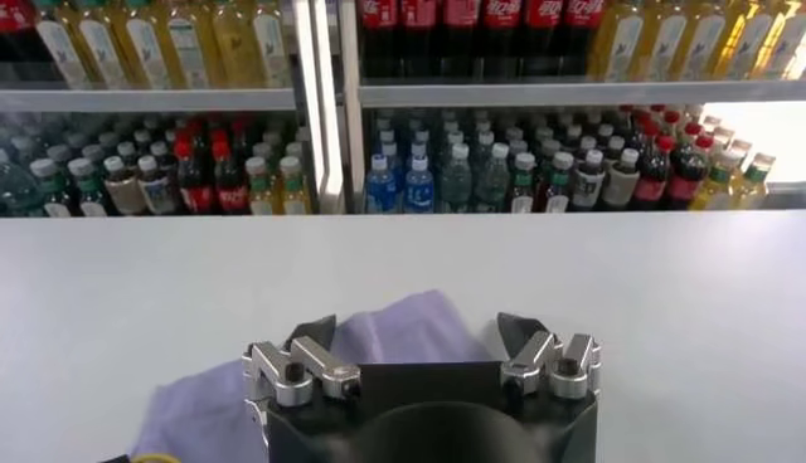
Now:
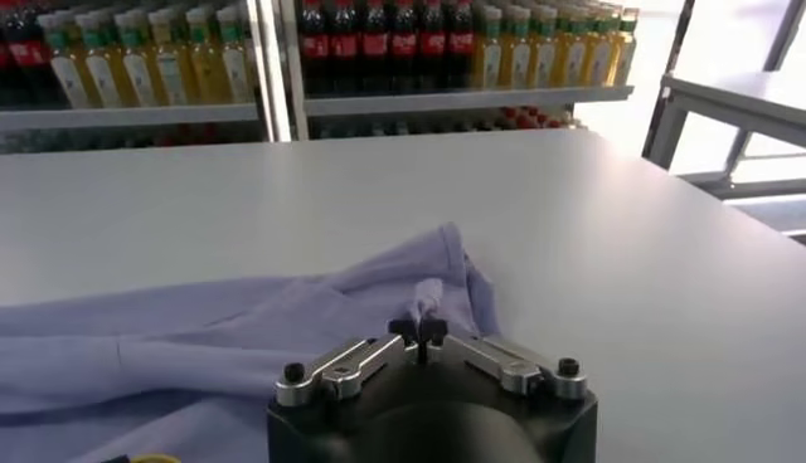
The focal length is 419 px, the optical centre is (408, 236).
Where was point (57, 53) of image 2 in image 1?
[44, 15]
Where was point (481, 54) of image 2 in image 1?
[612, 29]
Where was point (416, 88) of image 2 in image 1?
[513, 74]
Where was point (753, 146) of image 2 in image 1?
out of view
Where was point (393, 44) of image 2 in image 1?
[488, 11]
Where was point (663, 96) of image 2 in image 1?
out of view
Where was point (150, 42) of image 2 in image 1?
[160, 2]
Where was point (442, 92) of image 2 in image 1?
[548, 81]
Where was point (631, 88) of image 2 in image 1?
out of view
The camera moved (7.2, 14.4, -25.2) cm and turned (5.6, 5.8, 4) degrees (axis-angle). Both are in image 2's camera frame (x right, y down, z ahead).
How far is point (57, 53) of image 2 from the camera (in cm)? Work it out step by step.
Same point in image 1: (44, 15)
Lens distortion: small
Without the rotation = (44, 15) rotated by (-5.6, -5.8, -4) degrees = (-33, 74)
Shift in x = -33 − 57 = -90 px
Pixels from centre = -33 − 408 = -441 px
Depth = (focal length × move right − pixels from centre × move ahead) ÷ shift = (419 × 7.2 − (-441) × (-25.2)) ÷ (-90) = (3016.8 − 11113.2) ÷ (-90) = -8096.4 ÷ (-90) = 90.0 cm
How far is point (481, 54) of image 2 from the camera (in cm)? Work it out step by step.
Same point in image 1: (612, 29)
Lens distortion: small
Without the rotation = (612, 29) rotated by (-5.6, -5.8, -4) degrees = (543, 74)
Shift in x = 543 − 481 = 62 px
Pixels from centre = 543 − 408 = 135 px
Depth = (focal length × move right − pixels from centre × move ahead) ÷ shift = (419 × 7.2 − 135 × (-25.2)) ÷ 62 = (3016.8 − (-3402)) ÷ 62 = 6418.8 ÷ 62 = 103.5 cm
